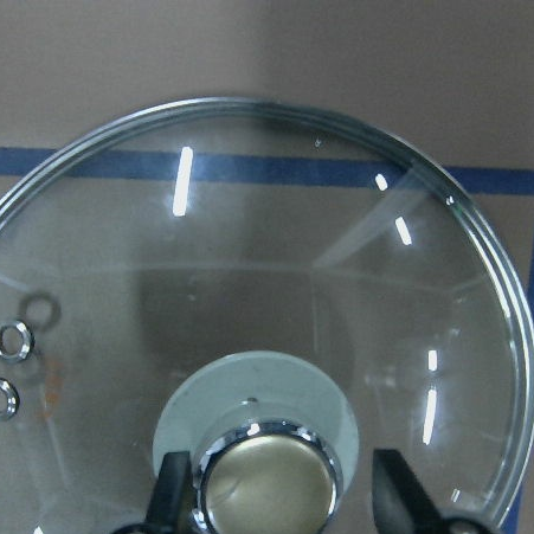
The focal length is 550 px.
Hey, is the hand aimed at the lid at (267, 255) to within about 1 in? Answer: No.
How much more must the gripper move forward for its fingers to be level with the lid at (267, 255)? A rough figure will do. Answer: 6 cm.
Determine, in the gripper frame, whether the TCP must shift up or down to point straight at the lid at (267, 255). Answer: Up.
